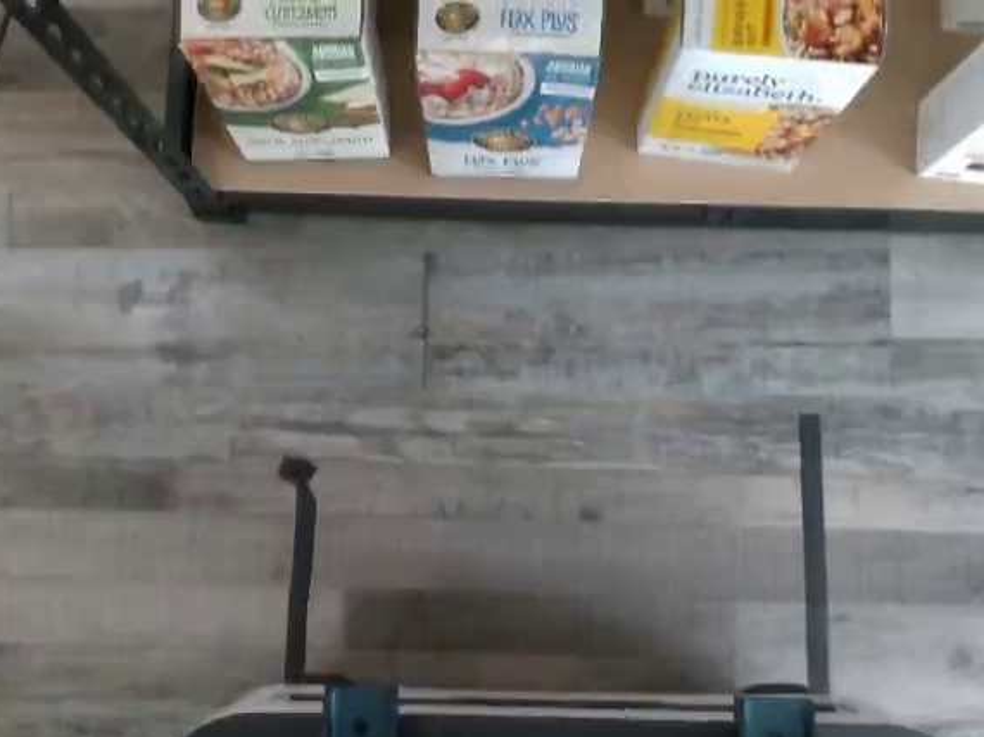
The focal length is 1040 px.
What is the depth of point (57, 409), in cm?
97.9
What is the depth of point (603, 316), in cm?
95.6
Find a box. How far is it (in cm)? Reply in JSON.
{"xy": [287, 69], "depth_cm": 73.5}
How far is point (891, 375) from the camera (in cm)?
93.6
